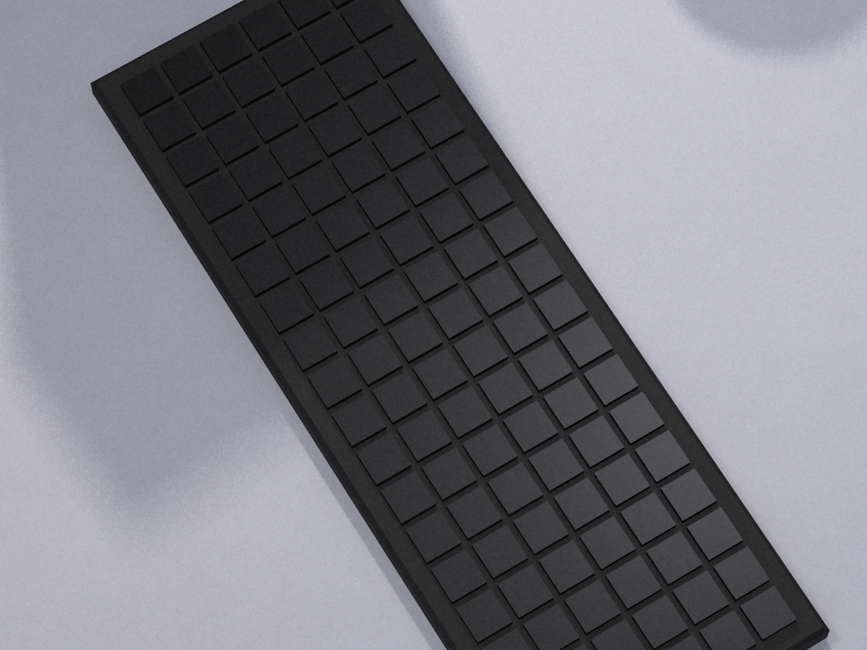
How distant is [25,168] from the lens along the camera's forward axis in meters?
1.402

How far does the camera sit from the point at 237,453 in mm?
1355

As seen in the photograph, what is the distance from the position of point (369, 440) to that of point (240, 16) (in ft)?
0.645

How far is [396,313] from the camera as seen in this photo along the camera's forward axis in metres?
1.359

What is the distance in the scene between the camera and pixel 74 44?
1.423 meters

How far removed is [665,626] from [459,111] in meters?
0.237

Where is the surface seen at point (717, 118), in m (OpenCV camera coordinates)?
(0.119, -0.087, 1.409)

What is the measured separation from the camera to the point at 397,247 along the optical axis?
1369 mm

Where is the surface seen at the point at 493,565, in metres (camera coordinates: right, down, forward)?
(0.024, 0.094, 1.319)

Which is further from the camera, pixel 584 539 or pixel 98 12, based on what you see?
pixel 98 12

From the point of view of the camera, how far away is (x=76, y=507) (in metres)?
1.347

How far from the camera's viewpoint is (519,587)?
1.315m

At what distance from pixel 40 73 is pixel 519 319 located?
0.766 ft

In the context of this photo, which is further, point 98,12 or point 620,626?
point 98,12

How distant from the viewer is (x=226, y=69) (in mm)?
1402

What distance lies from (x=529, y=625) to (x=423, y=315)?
137 mm

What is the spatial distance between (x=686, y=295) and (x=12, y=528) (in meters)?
0.289

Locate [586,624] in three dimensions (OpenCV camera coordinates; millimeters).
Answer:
(59, 117, 1310)

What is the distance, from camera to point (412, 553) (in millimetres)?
1324

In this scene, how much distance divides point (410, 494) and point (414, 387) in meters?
0.045
